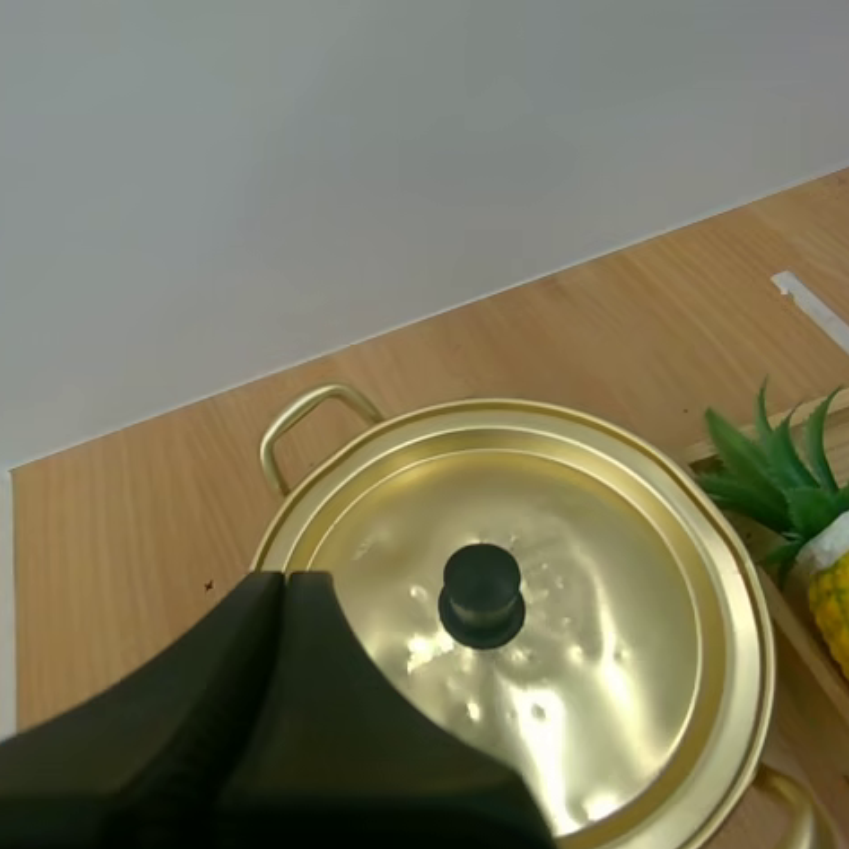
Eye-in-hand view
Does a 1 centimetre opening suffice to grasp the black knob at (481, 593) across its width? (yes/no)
no
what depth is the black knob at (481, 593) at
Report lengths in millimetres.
220 millimetres
